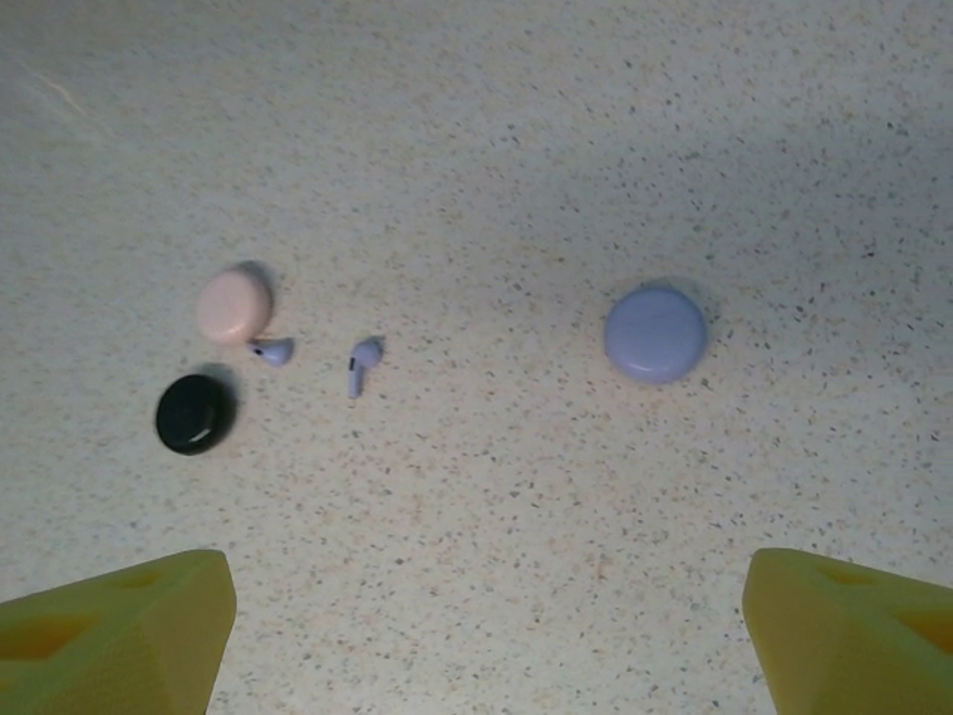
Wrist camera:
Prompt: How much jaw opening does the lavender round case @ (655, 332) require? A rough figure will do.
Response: 0.05m.

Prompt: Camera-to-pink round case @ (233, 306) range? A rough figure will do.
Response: 0.36m.

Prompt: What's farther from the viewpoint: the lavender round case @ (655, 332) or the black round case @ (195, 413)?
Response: The black round case.

